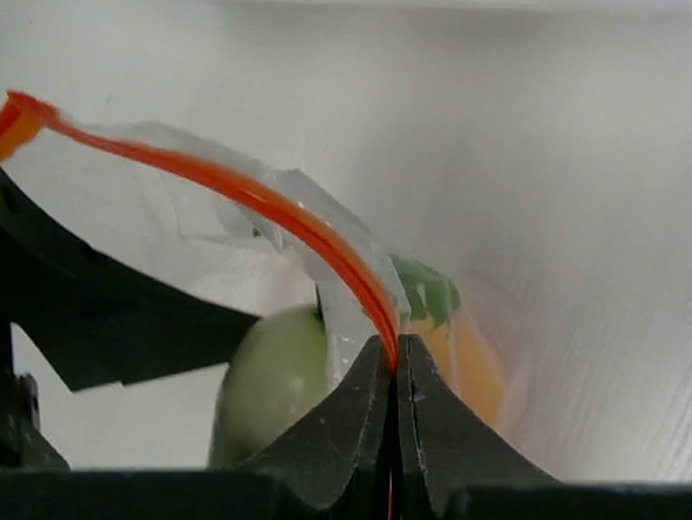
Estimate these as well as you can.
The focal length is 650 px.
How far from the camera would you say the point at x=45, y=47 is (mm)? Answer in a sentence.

The distance from the camera to the point at x=45, y=47 is 439 mm.

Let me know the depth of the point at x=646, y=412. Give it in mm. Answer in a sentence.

The point at x=646, y=412 sits 297 mm from the camera.

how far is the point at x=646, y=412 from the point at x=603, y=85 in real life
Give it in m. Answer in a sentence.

From the point at x=603, y=85 to the point at x=646, y=412 it is 0.161 m.

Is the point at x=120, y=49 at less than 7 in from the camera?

Nope

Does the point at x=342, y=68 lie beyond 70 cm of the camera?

Nope

